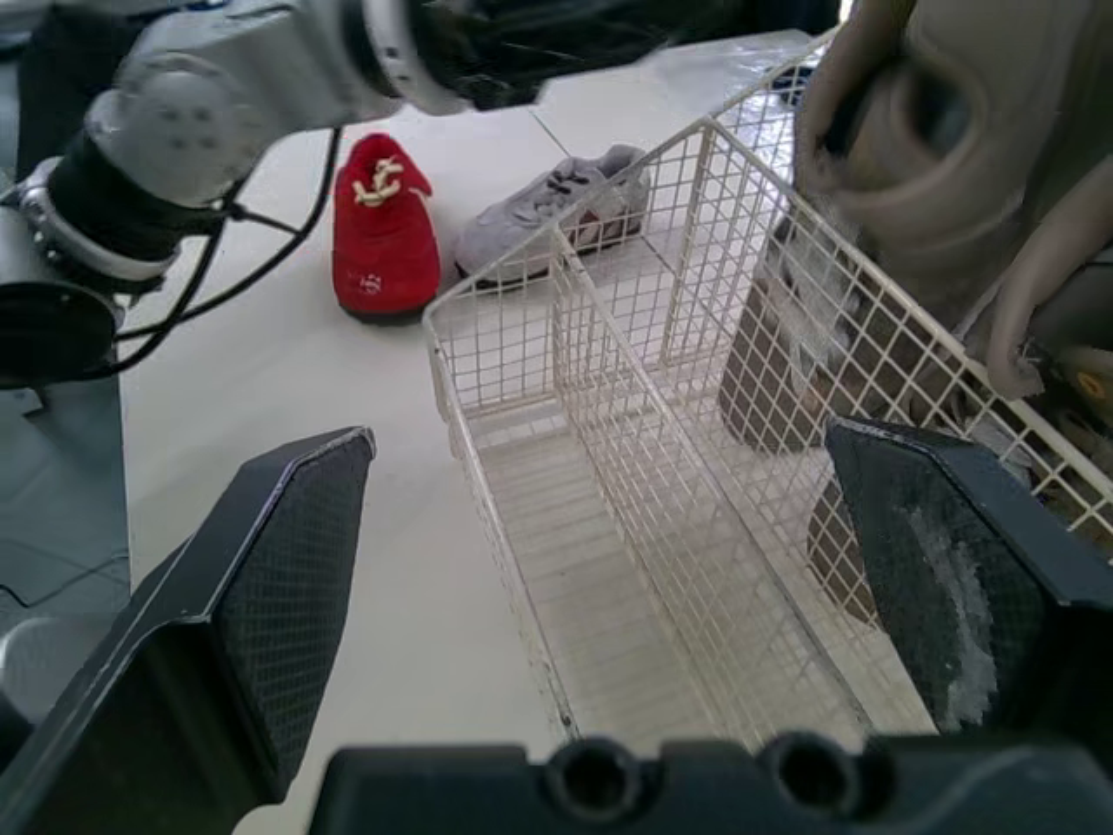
Operator: Tell me the distance from the viewpoint to the small grey shoe seen at x=613, y=216. A rough figure will do. Say it as you would aloud.
Robot: Forty-nine centimetres.
Operator: Tell me the distance from the viewpoint to the red shoe seen at x=385, y=242. A rough figure will do. Say it as you would aloud.
Robot: Forty-six centimetres.
Operator: What gripper opening do I need for the red shoe seen at x=385, y=242? A rough figure will do. Say it as you would aloud.
Robot: Seven centimetres.
